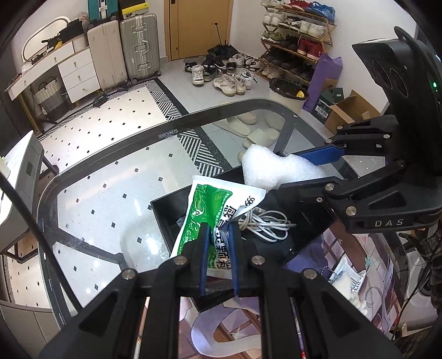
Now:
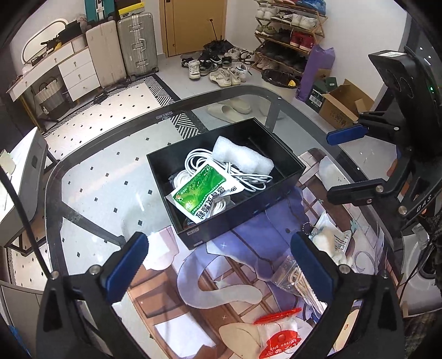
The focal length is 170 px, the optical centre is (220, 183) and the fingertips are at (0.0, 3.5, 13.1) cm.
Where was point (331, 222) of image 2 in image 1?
[349, 265]
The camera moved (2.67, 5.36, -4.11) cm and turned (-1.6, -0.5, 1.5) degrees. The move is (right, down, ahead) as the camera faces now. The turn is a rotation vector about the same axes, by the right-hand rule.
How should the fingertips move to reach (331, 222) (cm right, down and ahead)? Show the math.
In image 1: (349, 265)
Lens distortion: too large to triangulate
Depth by eye: about 21.9 cm
Right of the camera: about 17.4 cm
Down from the camera: about 6.2 cm
Offset = (right, down, depth) - fingertips = (17.4, 6.2, 21.9) - (0.0, 3.5, 13.1) = (17.4, 2.7, 8.8) cm
Between the fingers? no
